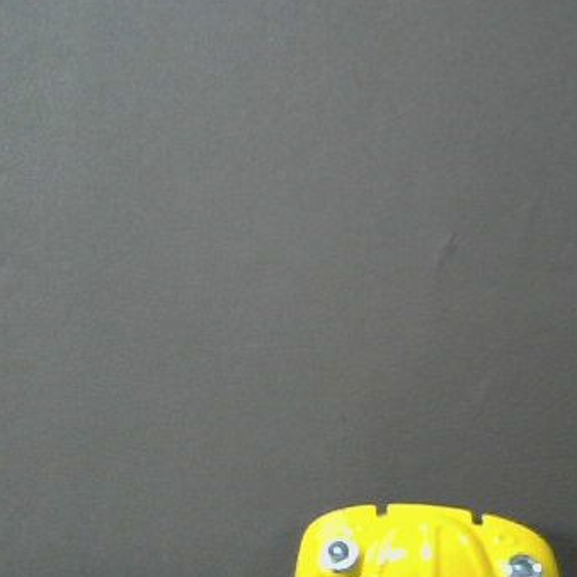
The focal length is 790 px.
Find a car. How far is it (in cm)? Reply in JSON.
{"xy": [366, 554], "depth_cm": 13.5}
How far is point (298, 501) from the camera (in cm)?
17.1
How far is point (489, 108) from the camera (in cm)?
18.2
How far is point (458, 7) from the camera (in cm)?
18.6
